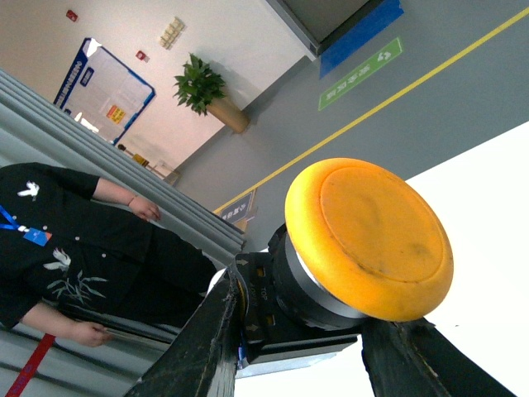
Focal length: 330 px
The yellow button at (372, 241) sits 6.7 cm from the camera.
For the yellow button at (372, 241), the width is 4.0 cm.
